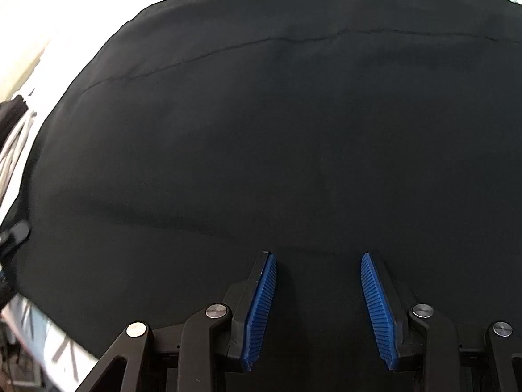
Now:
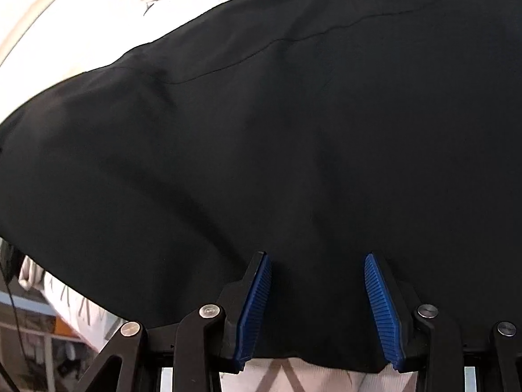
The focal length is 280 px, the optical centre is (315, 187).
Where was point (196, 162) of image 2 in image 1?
[164, 176]
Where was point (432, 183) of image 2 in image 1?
[437, 246]
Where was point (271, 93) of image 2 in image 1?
[262, 108]
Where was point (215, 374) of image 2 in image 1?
on the gripper
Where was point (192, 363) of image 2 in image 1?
on the gripper
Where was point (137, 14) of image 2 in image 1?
out of view
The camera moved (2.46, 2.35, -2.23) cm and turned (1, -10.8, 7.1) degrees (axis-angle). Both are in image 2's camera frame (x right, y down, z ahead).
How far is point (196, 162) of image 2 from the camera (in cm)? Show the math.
In image 1: (164, 176)
Lens distortion: too large to triangulate
Estimated depth ≈ 18.5 cm
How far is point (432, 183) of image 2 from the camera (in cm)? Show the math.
In image 1: (437, 246)
Lens distortion: too large to triangulate
Estimated depth ≈ 13.0 cm
